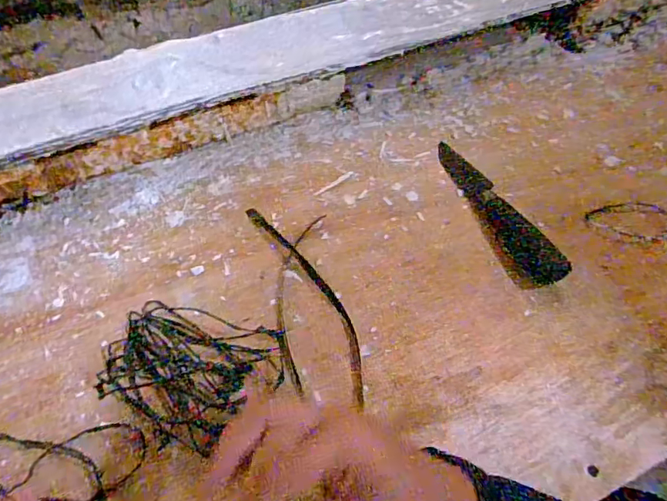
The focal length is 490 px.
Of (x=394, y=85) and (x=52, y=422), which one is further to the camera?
(x=394, y=85)

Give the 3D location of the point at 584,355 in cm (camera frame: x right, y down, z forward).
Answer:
(20.7, 8.6, 41.1)

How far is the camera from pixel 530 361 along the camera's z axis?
1.356 feet

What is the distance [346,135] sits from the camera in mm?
564

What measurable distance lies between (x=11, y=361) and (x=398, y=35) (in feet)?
1.716

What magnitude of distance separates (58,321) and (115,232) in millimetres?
100

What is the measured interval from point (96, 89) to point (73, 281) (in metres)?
0.203

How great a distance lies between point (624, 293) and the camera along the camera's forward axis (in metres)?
0.443

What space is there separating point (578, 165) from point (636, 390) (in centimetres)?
25.1

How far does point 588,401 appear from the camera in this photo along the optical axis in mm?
392

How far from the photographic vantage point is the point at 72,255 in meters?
0.464

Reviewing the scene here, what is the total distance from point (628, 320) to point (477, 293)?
0.125 metres

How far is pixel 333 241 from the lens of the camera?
47.0 centimetres

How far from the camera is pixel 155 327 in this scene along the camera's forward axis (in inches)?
16.31

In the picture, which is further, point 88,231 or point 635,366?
point 88,231

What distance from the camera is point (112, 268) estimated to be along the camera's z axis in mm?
454

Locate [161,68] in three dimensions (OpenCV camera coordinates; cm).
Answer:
(-18.4, -19.4, 51.9)

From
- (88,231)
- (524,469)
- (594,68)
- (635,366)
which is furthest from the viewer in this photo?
(594,68)

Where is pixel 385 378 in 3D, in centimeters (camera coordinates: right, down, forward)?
(4.1, 10.0, 39.2)

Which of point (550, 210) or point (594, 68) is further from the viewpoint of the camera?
point (594, 68)

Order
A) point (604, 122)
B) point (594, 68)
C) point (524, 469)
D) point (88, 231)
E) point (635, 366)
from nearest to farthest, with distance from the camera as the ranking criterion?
point (524, 469) < point (635, 366) < point (88, 231) < point (604, 122) < point (594, 68)

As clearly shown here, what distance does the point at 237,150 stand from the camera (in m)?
0.544

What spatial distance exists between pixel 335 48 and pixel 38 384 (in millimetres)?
463
